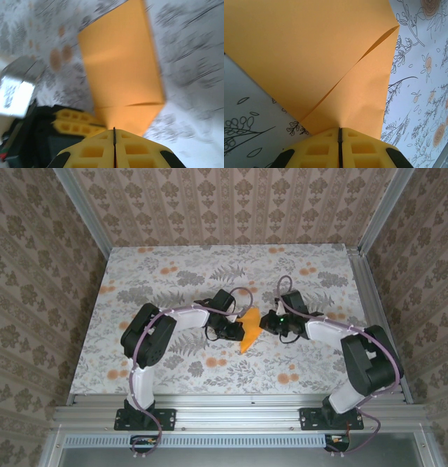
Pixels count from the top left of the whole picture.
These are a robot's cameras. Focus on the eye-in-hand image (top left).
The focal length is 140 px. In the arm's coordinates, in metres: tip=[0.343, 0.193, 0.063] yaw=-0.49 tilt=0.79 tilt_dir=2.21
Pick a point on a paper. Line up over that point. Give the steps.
Paper: at (122, 66)
Spot straight below the gripper: (150, 115)
Error right in the image: about -0.032 m
Error up in the image: about 0.047 m
Image right, in the arm's axes = (cos(yaw), sin(yaw)) = (cos(-0.49), sin(-0.49)) = (0.882, -0.471)
Image up, in the arm's axes = (-sin(yaw), cos(yaw)) = (0.471, 0.882)
Move = error right * image right + error up * image up = -0.032 * (0.882, -0.471) + 0.047 * (0.471, 0.882) = (-0.006, 0.057) m
Target = tip + move = (0.343, 0.193) + (-0.006, 0.057) = (0.337, 0.250) m
Distance to move = sqrt((-0.006)^2 + 0.057^2) = 0.057 m
Lined up before moving (within 0.02 m)? 0.057 >= 0.02, so no
